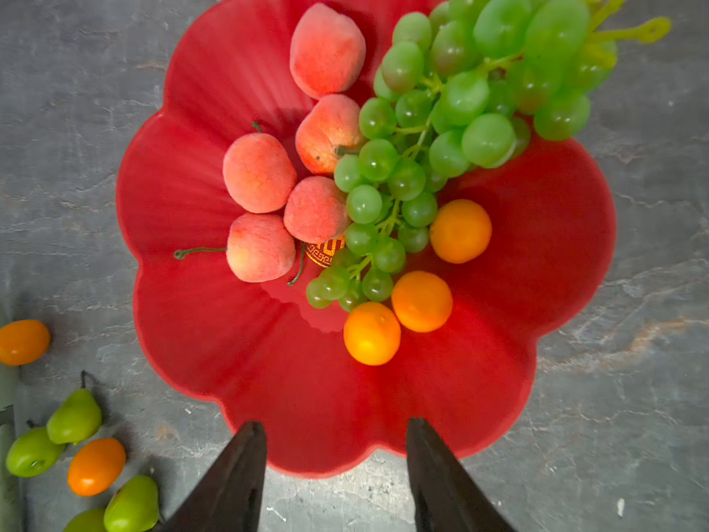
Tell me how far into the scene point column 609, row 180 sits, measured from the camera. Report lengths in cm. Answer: 18.4 centimeters
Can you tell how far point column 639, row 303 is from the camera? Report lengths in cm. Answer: 18.0 centimeters
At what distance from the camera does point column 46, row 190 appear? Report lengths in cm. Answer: 23.9 centimeters
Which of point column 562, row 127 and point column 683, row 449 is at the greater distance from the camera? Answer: point column 683, row 449
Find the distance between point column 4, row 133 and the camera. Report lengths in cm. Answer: 24.7 centimeters
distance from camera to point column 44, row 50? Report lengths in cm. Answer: 24.4 centimeters
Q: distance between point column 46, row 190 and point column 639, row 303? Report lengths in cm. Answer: 43.7 centimeters
